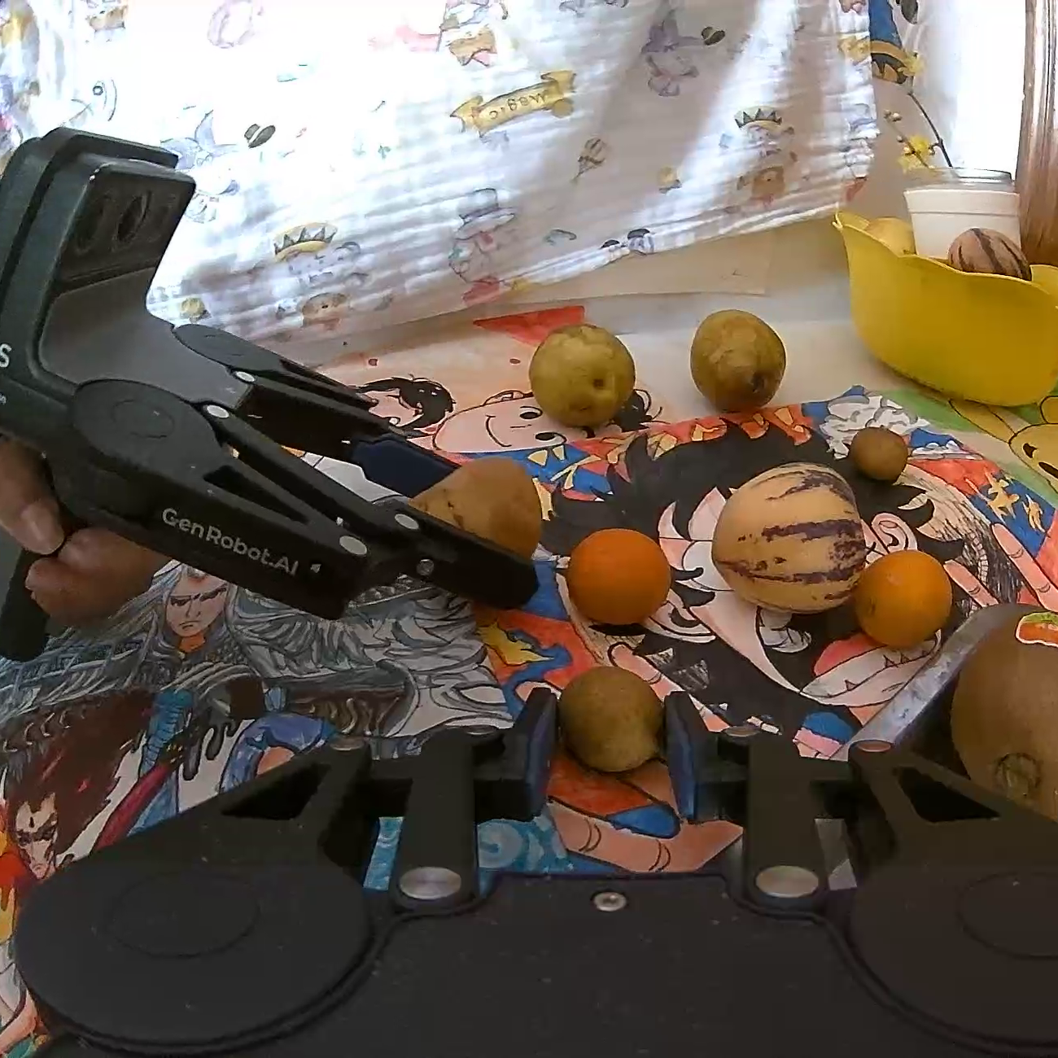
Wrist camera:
Okay, the yellow bowl seen at (962,326) versus the kiwi seen at (1039,705): which one's closer to the camera? Reply in plain English.
=> The kiwi is closer.
Can you estimate how wide the striped melon seen at (791,538) actually is? Reply in plain English.
=> Probably around 50 millimetres.
Measure how far the small brown fruit seen at (609,729) and the kiwi seen at (1039,705) are from each other. Reply in plain English.
=> Estimated: 107 millimetres.
